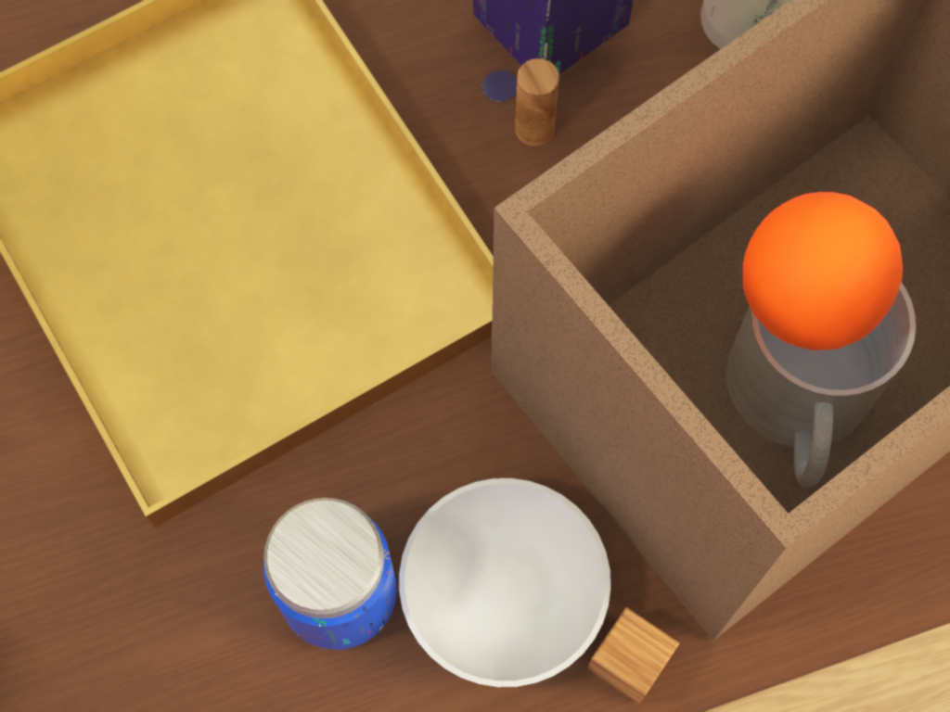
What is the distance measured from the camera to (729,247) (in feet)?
3.102

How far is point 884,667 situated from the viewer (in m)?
1.577

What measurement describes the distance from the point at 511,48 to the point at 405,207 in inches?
4.96

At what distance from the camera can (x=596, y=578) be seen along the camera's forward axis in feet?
2.800

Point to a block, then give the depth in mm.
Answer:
[633, 655], 829 mm

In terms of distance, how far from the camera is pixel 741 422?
0.907 m

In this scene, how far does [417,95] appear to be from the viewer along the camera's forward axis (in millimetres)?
986

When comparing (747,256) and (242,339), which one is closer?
(747,256)

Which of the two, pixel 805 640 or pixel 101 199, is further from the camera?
pixel 101 199

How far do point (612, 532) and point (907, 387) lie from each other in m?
0.194

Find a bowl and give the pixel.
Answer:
(505, 582)

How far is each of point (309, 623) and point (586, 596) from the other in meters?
0.158

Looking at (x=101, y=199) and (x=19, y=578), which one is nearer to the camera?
(x=19, y=578)

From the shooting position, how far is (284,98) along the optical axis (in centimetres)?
98.2

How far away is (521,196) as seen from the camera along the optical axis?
71.7cm

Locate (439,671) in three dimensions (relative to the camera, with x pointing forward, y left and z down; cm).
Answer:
(86.0, 2.0, 17.3)

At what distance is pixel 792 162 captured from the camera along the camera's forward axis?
948mm

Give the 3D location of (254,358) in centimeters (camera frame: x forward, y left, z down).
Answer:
(92.1, 12.9, 0.1)

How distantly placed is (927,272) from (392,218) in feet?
1.059
